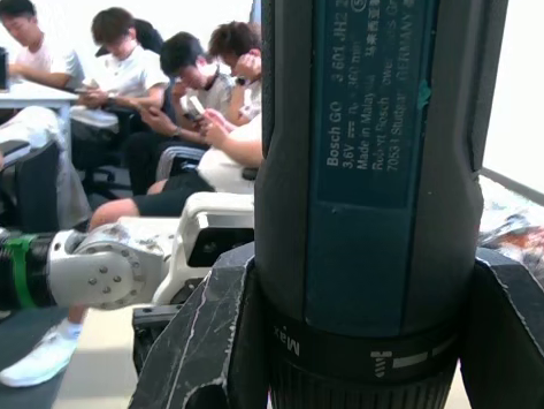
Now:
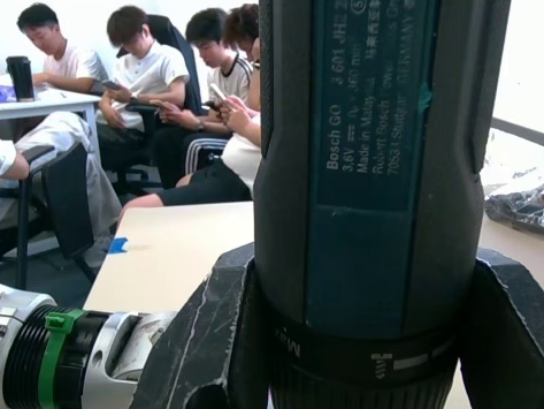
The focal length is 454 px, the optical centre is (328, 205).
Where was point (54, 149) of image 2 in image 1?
[28, 145]
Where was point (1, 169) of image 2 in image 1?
out of view
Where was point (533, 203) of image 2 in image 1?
[492, 241]
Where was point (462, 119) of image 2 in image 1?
on the gripper
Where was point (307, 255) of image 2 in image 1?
on the gripper
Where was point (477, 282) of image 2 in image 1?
on the gripper
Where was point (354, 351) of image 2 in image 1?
on the gripper
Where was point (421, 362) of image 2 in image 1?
on the gripper
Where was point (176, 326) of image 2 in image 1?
on the gripper
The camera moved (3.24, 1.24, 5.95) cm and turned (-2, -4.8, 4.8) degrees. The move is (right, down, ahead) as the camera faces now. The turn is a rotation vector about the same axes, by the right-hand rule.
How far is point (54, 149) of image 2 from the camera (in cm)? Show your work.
In image 1: (28, 145)
Lens distortion: too large to triangulate
Depth ~ 146.4 cm
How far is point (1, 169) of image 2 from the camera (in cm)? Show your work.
In image 1: out of view, so can't triangulate
Depth ~ 116.8 cm
